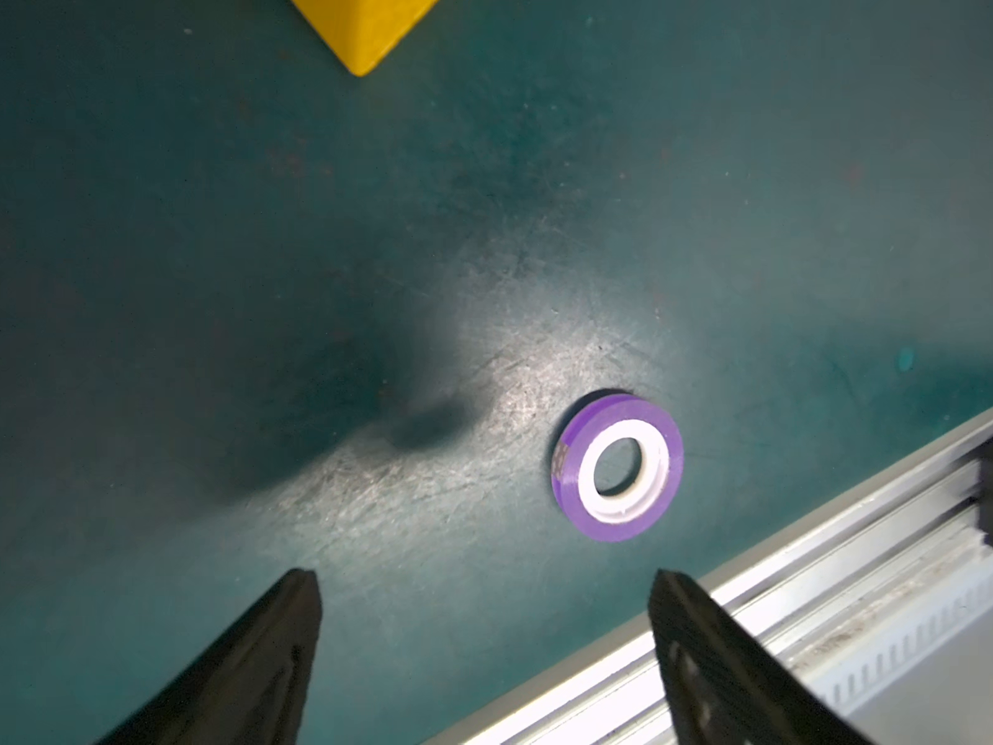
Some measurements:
[request] Do you know how far the fingertips are from the purple tape roll @ 611,518 in mm? Leave out the unit.
[reply] 80
[request] In the image from the wrist camera, what shift lines the gripper up on the yellow box @ 362,29 in mm? Leave out the unit. Count right and up as positive.
[reply] (-29, 109)
[request] Along the gripper's forward direction, how far do the fingertips have left to the yellow box @ 362,29 in mm? Leave out the unit.
[reply] 55
